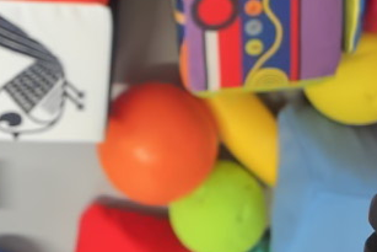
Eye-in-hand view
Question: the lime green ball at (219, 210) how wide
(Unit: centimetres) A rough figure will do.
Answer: 6

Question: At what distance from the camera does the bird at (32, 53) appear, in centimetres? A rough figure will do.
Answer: 31

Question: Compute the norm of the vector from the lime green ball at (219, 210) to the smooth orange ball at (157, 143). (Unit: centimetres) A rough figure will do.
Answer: 7

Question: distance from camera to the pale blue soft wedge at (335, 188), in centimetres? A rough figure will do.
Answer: 32

